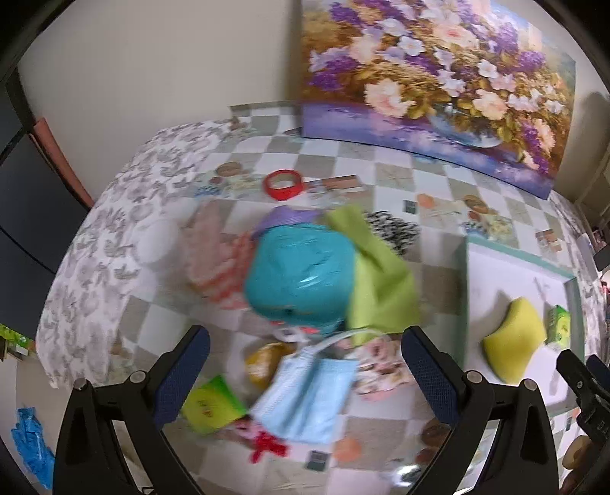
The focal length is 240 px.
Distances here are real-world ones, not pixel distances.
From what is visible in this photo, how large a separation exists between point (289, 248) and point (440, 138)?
1.218ft

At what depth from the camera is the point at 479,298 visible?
232 millimetres

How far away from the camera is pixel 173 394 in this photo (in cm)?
6.6

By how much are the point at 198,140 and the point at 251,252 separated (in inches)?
14.50

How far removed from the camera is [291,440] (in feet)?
0.60

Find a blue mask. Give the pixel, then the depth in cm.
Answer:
[309,396], 17.8 cm

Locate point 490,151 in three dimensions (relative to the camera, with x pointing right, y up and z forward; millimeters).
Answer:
(362, 214, 308)

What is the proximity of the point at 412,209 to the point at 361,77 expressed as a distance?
0.805 ft

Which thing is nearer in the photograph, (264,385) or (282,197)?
(264,385)

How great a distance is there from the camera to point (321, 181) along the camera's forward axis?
1.130 feet

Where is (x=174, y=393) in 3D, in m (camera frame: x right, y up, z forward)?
(-0.048, -0.049, 0.067)

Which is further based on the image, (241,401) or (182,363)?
(241,401)

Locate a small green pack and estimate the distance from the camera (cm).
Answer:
(212, 404), 18.2 cm

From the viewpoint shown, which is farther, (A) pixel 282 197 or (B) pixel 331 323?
(A) pixel 282 197

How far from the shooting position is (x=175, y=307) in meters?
0.26

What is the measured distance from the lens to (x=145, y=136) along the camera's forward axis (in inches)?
22.22

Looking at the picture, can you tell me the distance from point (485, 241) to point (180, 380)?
0.34 m

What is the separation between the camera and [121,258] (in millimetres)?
304

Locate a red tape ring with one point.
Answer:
[284,185]

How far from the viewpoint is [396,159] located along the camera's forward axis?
1.190ft

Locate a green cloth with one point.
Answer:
[378,282]
